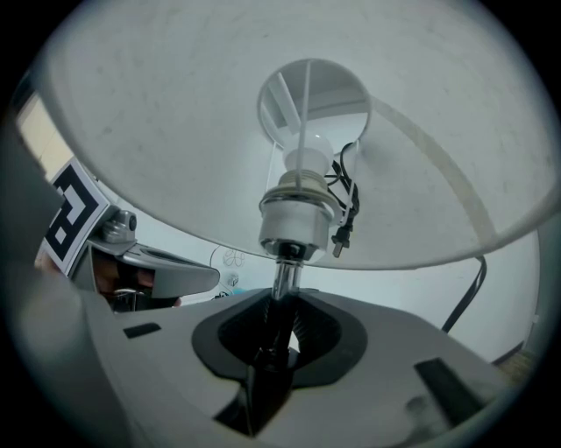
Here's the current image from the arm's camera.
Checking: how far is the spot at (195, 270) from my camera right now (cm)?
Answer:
12.3 cm.
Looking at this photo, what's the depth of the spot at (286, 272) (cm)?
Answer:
9.8 cm.
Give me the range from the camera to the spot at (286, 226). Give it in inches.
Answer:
4.0 in.
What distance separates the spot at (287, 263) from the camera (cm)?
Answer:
10.0 cm.
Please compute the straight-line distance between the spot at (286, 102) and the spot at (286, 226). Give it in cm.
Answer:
86.6 cm.
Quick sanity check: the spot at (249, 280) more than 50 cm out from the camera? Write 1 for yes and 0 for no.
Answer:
1
